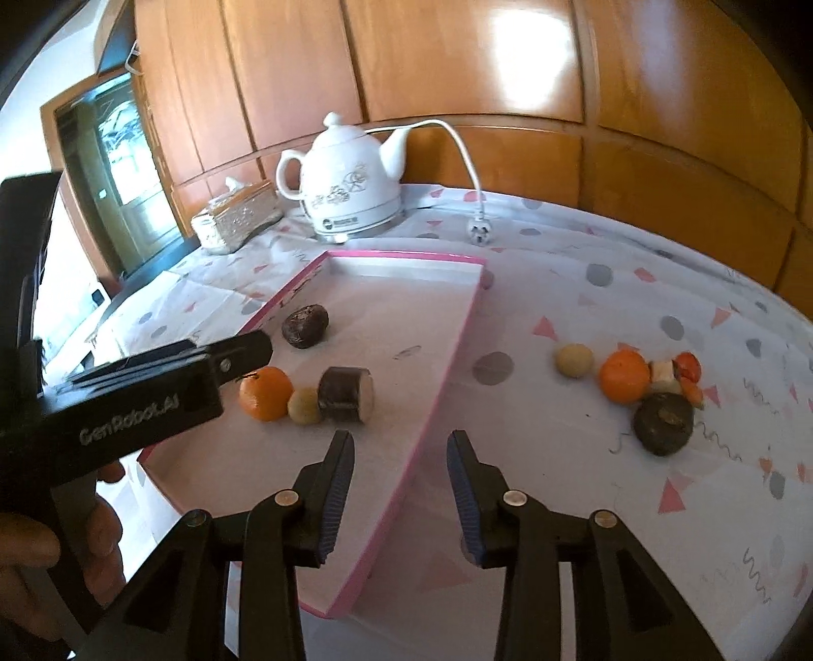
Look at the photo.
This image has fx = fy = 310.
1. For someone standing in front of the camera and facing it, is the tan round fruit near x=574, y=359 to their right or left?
left
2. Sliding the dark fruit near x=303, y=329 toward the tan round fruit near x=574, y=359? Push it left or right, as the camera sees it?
right
